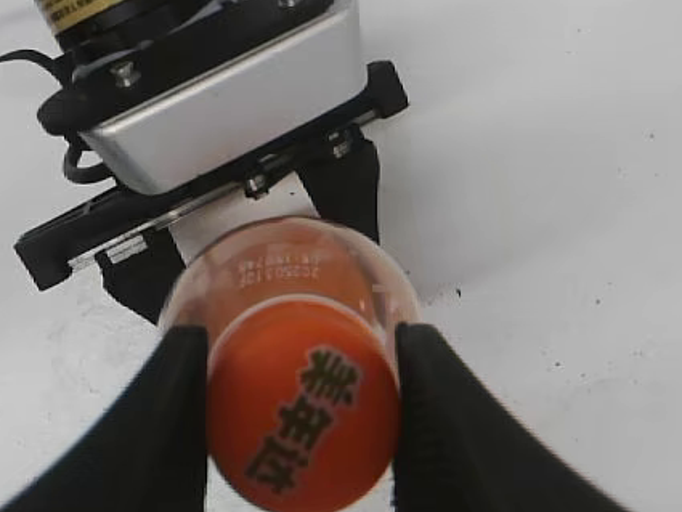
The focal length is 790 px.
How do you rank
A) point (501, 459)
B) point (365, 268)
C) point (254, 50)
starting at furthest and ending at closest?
point (254, 50)
point (365, 268)
point (501, 459)

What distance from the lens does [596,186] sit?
14.24 inches

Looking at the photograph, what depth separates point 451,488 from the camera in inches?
3.25

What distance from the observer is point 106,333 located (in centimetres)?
34.9

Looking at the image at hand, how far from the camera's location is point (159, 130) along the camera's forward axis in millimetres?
185

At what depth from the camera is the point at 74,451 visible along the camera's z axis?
0.086 metres

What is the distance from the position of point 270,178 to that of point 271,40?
82 millimetres

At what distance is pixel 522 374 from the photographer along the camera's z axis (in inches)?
14.29

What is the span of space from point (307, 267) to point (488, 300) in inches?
8.58

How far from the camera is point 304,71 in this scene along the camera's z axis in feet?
0.626

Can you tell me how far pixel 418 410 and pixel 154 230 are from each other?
19.7 cm

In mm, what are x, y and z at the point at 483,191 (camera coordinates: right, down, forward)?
(65, -29, 358)

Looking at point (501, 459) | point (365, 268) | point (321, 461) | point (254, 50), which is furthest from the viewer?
point (254, 50)

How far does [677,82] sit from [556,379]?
14.5 centimetres

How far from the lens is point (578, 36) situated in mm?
358

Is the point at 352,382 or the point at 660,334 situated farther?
the point at 660,334

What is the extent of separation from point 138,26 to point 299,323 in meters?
0.153

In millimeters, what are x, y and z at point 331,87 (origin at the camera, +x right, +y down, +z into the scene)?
(-2, -42, 196)

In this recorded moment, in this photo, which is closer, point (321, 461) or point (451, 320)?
point (321, 461)

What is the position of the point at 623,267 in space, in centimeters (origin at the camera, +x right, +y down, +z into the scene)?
(12.8, 0.5, 36.4)

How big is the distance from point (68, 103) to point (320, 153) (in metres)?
0.102

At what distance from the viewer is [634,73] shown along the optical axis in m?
0.361
